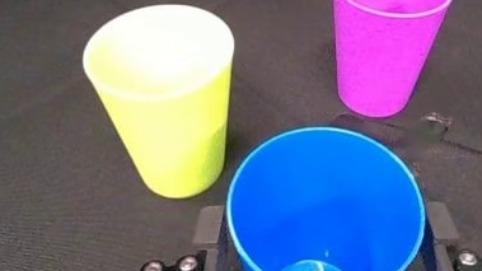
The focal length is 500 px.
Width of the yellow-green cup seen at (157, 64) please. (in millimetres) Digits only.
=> 57
